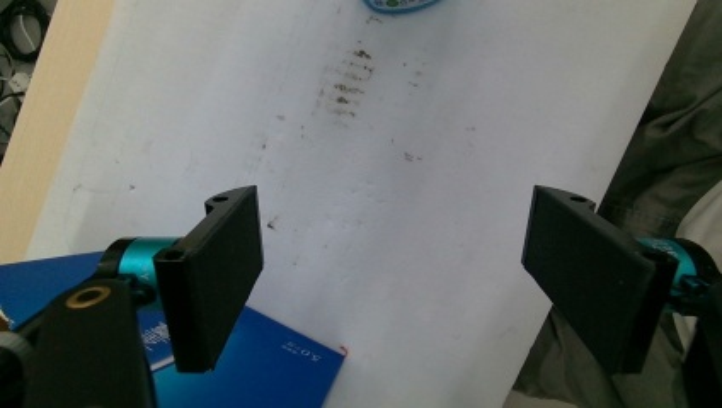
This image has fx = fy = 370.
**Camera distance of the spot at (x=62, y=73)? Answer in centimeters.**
39.6 cm

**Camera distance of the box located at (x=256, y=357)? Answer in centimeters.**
28.4 cm

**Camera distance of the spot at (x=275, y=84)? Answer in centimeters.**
35.0 cm

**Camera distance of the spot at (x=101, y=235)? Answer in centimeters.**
38.3 cm

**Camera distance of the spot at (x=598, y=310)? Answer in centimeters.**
8.1 cm

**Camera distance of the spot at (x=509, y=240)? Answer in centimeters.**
32.0 cm

